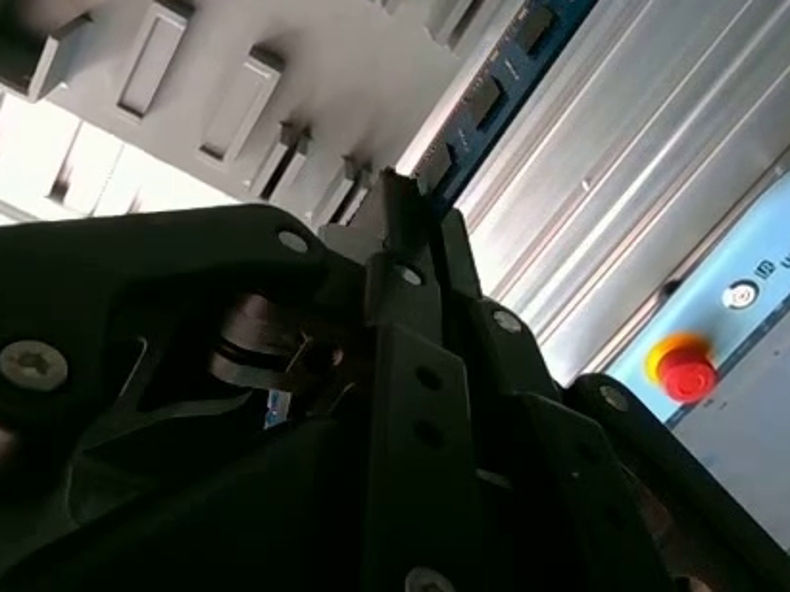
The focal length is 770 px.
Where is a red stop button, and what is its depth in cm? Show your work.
Position in the image: (687, 373)
Edges: (675, 351), (700, 401)
Size in the image = √((700 − 675)² + (401 − 351)²) = 56 px
Actual size ≈ 3.0 cm
Depth = focal length × actual size / size in the image = 770 × 3.0 / 56 = 41.2 cm
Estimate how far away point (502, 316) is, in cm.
13.3
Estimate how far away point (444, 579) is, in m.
0.070
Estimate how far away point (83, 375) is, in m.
0.077
